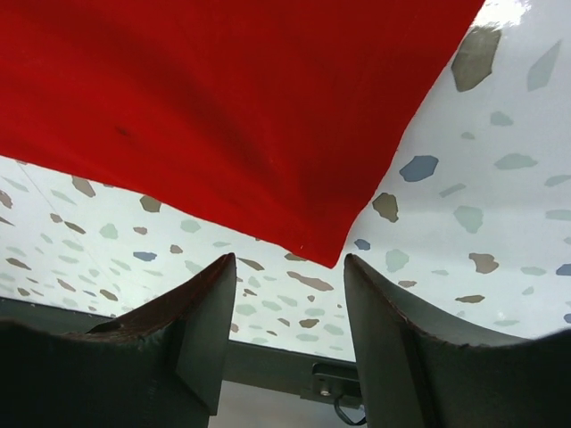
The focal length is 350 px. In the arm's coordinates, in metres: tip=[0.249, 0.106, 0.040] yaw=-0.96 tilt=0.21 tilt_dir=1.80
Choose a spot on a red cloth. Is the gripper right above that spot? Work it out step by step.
Red cloth: at (259, 115)
Going straight down, the gripper lands at: (302, 210)
Offset right in the picture ~ -0.017 m
Offset up in the picture ~ 0.050 m
Picture right, in the arm's axes = (cos(yaw), sin(yaw)) = (cos(-0.96), sin(-0.96)) = (0.574, -0.819)
Picture up, in the arm's axes = (-sin(yaw), cos(yaw)) = (0.819, 0.574)
Move = offset right * picture right + offset up * picture up = -0.017 * (0.574, -0.819) + 0.050 * (0.819, 0.574) = (0.031, 0.043) m
New position = tip + move = (0.249, 0.106) + (0.031, 0.043) = (0.280, 0.149) m
Length of the move = sqrt(0.031**2 + 0.043**2) = 0.053 m
Lined up (within 0.02 m)? 0.053 >= 0.02, so no
